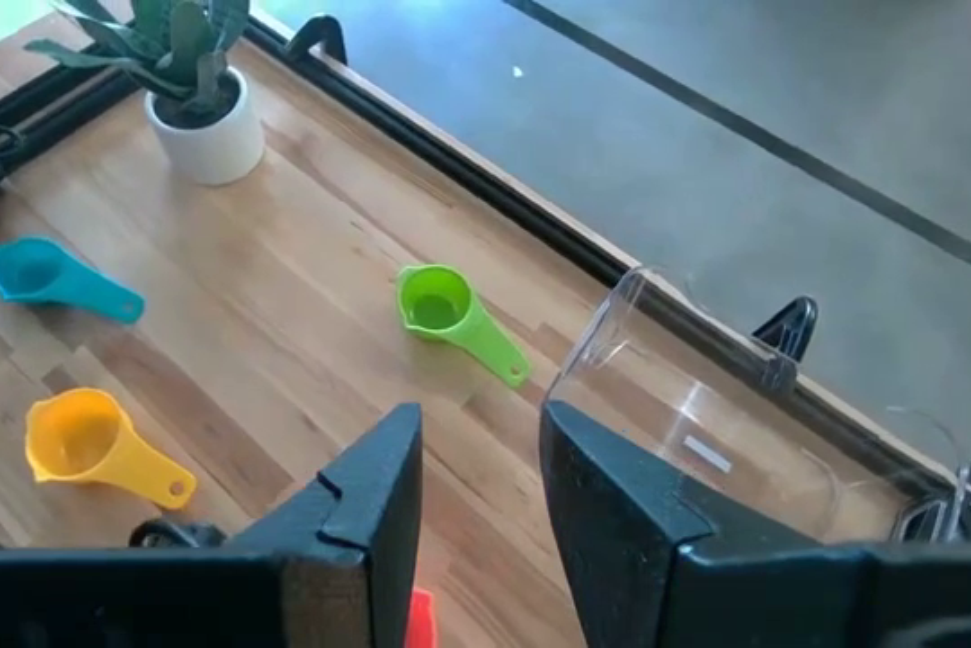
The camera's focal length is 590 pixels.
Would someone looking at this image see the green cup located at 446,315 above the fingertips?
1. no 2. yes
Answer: 2.
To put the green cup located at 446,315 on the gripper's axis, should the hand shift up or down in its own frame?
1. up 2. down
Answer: 2.
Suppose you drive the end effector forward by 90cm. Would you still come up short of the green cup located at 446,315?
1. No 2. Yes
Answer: 1.
